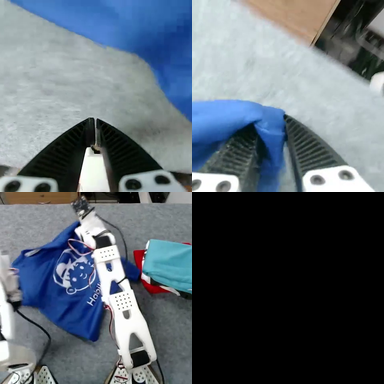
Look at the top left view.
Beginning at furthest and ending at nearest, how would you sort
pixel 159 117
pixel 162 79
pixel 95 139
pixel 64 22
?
pixel 159 117 → pixel 162 79 → pixel 64 22 → pixel 95 139

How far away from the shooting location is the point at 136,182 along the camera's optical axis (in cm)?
7.4

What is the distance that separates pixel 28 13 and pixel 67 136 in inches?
4.01

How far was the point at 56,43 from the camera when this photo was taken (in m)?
0.160

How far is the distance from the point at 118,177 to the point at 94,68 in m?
0.116

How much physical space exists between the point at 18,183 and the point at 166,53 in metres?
0.152

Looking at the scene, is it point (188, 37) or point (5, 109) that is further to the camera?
point (5, 109)

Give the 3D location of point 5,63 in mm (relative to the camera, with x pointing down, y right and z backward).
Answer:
(-31, -85, -174)

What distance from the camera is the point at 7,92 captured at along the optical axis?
19.7cm

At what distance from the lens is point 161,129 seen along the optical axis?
23.0 cm

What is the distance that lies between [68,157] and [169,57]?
130mm

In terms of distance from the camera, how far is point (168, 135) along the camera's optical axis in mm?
236

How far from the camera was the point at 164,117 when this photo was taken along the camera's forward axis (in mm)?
217

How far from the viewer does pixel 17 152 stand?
0.270m

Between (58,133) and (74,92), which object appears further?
(58,133)

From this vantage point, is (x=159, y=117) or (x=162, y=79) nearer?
(x=162, y=79)

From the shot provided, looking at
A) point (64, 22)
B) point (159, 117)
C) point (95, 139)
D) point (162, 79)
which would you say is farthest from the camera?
point (159, 117)

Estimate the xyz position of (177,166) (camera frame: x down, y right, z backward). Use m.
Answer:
(0.112, 0.128, -0.287)

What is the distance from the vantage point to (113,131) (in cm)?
11.6

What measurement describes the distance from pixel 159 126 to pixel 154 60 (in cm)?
9.4

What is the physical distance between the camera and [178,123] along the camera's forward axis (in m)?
0.223

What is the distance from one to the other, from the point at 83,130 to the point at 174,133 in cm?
16.3

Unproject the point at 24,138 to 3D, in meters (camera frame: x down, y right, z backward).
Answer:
(0.056, -0.096, -0.247)
